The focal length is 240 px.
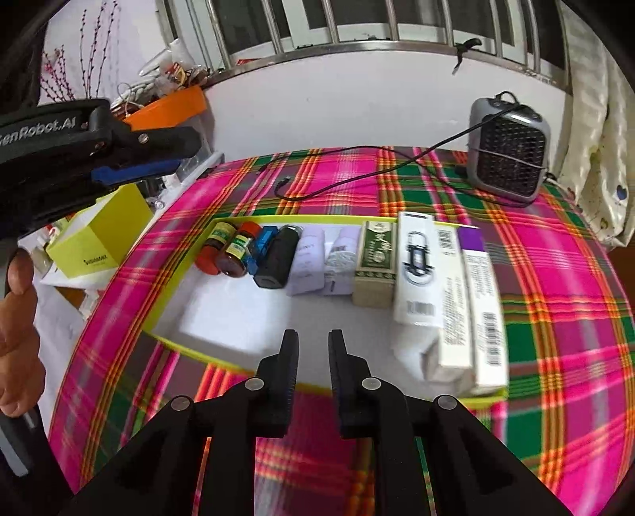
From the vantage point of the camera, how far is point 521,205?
0.24 meters

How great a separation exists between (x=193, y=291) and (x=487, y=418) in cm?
28.8

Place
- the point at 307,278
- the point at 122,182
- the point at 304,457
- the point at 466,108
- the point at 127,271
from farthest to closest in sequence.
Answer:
1. the point at 466,108
2. the point at 127,271
3. the point at 307,278
4. the point at 304,457
5. the point at 122,182

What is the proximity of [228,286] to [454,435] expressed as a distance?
0.23 m

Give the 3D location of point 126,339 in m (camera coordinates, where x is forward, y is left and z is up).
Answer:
(0.215, 0.222, -0.078)

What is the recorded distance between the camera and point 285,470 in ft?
0.40

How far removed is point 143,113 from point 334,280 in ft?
1.75

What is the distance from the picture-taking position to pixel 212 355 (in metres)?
0.19

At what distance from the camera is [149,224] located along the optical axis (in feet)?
1.29

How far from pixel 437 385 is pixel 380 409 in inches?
3.99

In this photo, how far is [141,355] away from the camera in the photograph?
19.9 centimetres

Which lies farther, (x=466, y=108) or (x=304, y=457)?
(x=466, y=108)

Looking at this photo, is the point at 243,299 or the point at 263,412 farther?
the point at 243,299

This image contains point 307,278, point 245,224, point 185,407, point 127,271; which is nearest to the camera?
point 185,407

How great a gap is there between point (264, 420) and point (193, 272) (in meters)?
0.21

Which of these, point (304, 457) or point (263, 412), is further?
point (304, 457)

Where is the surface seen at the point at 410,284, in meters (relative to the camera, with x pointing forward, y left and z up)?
(0.145, -0.059, -0.007)

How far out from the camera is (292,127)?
55.9cm

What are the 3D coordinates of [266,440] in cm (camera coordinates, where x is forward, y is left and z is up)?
(13.7, 3.4, -11.5)

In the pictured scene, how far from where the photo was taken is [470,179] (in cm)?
27.5

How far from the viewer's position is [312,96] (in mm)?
487

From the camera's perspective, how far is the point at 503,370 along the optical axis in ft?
0.34

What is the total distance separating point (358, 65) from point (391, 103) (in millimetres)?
125
